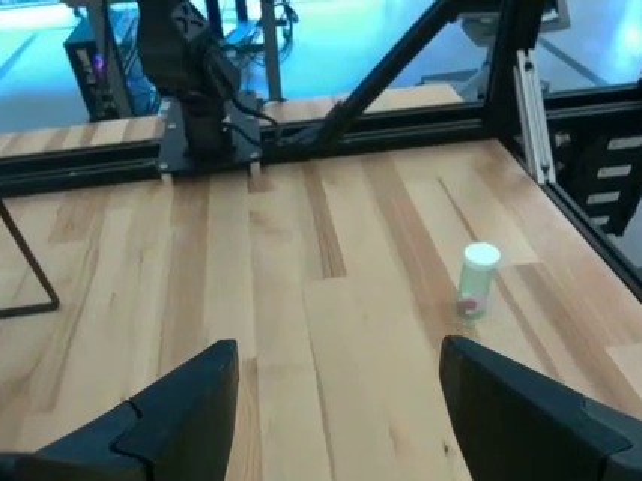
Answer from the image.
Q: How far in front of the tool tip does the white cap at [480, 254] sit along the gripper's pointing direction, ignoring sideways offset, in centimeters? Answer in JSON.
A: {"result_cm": 25.7}
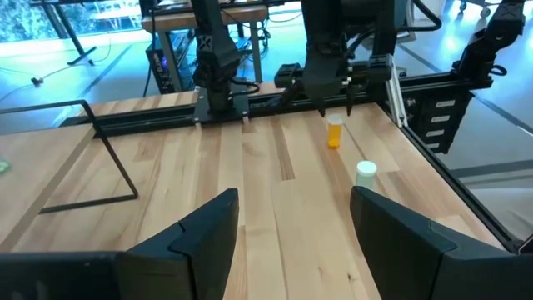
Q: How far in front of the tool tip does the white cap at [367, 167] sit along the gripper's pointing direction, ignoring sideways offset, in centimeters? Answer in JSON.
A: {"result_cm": 25.2}
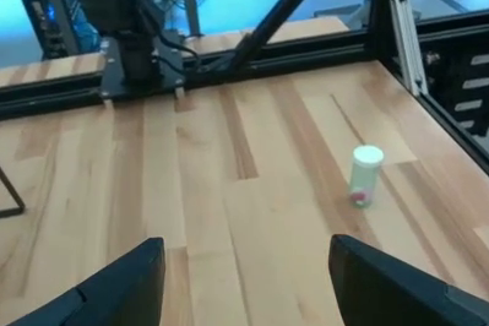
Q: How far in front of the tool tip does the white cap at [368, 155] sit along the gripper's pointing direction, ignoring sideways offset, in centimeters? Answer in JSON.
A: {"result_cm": 25.8}
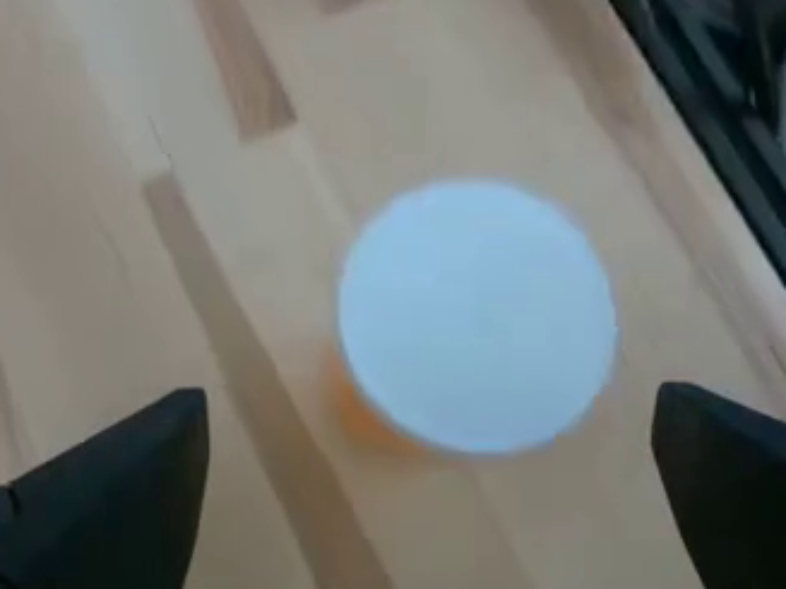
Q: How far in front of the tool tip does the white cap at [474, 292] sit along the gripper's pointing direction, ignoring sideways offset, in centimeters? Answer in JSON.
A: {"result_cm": 2.1}
